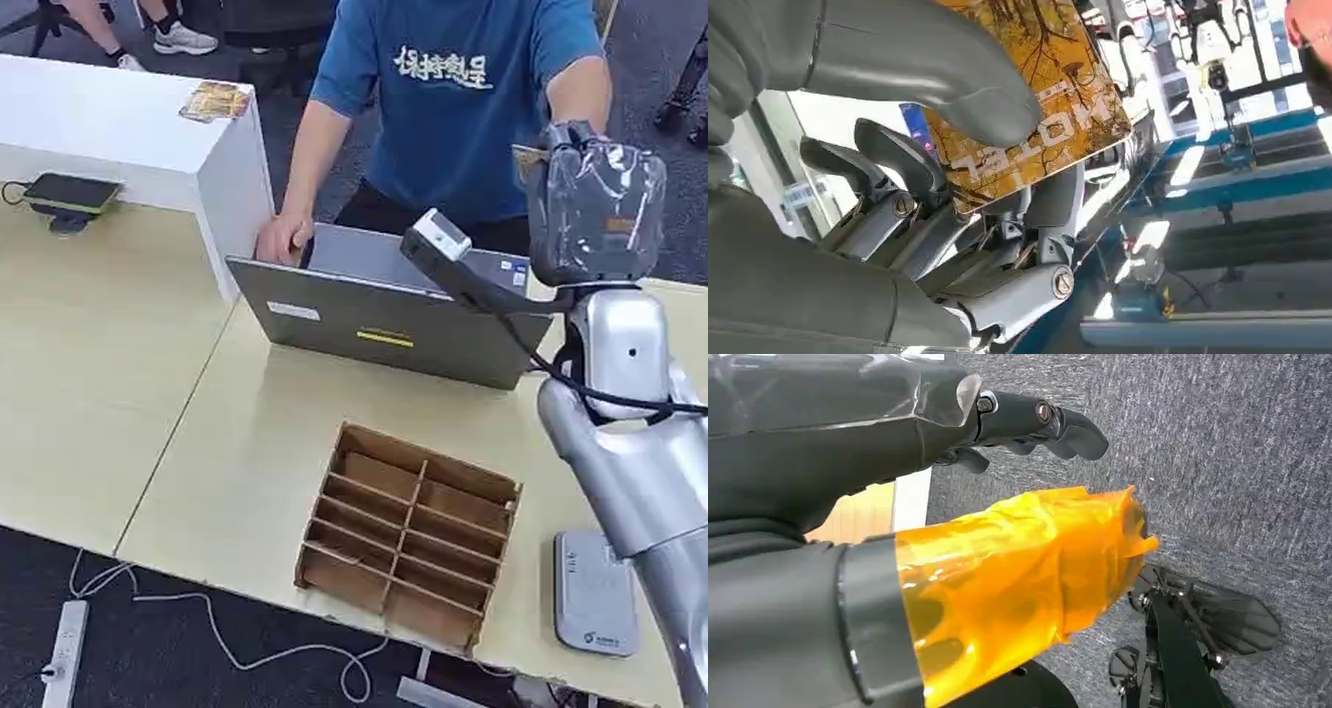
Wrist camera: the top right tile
Q: How far back from the lens is pixel (x=1315, y=181)?
A: around 351 centimetres
Q: what depth is pixel (x=1318, y=331) at
A: around 198 centimetres
Q: Is pixel (x=815, y=187) more than 130 centimetres from where the picture was taken? True or false?
A: true
Q: depth of pixel (x=1116, y=46)
A: around 215 centimetres
Q: Please tell me the depth of pixel (x=793, y=107) as seen from the camera.
A: around 309 centimetres
Q: Calculate the distance from pixel (x=1116, y=46) to pixel (x=1315, y=181).
A: around 250 centimetres
Q: Measure pixel (x=1318, y=331) to pixel (x=793, y=107), straight line.
A: around 342 centimetres
